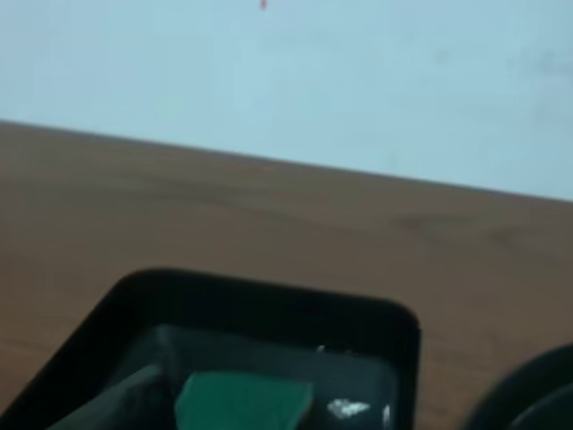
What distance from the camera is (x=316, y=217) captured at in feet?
1.81

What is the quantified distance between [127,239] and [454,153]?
31.6 cm

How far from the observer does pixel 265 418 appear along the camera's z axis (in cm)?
30.7

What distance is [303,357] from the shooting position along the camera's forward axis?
1.276 ft

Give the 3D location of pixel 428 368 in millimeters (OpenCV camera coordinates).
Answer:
(93, 99, 380)

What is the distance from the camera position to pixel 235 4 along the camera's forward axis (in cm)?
57.3

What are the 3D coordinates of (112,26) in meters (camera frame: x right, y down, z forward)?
(-0.168, -0.187, 0.620)

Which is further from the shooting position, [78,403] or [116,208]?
[116,208]

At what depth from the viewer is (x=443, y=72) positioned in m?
0.55

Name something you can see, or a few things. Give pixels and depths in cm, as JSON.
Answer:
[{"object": "pale wall", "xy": [441, 26], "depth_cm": 53.1}]

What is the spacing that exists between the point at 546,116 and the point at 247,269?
0.32 m

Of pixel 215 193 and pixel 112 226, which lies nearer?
pixel 112 226

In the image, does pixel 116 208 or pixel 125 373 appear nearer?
pixel 125 373

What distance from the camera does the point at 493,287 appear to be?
0.46m

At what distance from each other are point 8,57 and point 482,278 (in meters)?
0.53

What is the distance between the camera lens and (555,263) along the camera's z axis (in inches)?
19.06

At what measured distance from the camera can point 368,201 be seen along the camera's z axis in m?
0.58

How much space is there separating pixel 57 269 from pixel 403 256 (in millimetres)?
265
